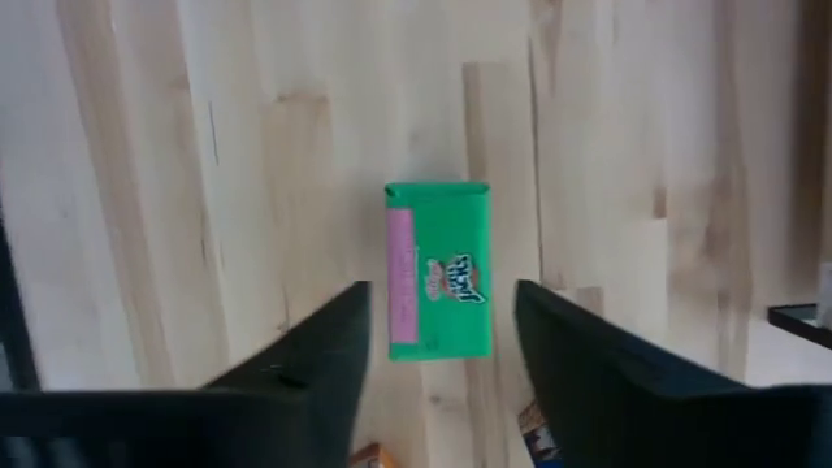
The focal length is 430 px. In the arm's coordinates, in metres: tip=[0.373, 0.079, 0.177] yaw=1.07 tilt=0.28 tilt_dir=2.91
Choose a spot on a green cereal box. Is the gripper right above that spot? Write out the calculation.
Green cereal box: pixel (437, 212)
Where the gripper would land: (454, 266)
Gap right in the picture ~ -0.006 m
Gap up in the picture ~ 0.021 m
Picture right, in the arm's axes = (cos(yaw), sin(yaw)) = (cos(1.07), sin(1.07)) = (0.480, 0.877)
Picture up, in the arm's axes = (-sin(yaw), cos(yaw)) = (-0.877, 0.480)
Move = gap right * picture right + gap up * picture up = -0.006 * (0.480, 0.877) + 0.021 * (-0.877, 0.480) = (-0.021, 0.005) m
Target = tip + move = (0.373, 0.079) + (-0.021, 0.005) = (0.352, 0.084) m
Length of the move = sqrt((-0.021)**2 + 0.005**2) = 0.022 m
Lined up (within 0.02 m)? 0.022 >= 0.02, so no
